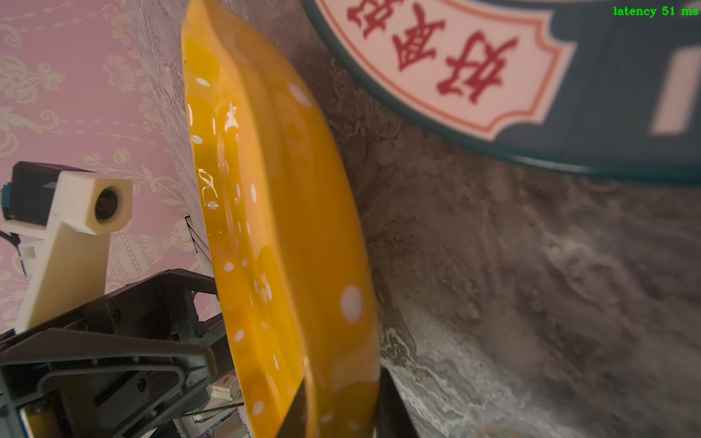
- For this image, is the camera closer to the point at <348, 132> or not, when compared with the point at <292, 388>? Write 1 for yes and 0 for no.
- 1
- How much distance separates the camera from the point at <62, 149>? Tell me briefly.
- Maybe 43.7 centimetres.
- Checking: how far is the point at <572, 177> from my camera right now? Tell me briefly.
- 6.4 centimetres.
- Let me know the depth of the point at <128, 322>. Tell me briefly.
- Estimated at 18.8 centimetres.
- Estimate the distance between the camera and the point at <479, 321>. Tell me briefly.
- 9.5 centimetres.
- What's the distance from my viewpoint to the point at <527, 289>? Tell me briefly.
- Depth: 8.0 centimetres.
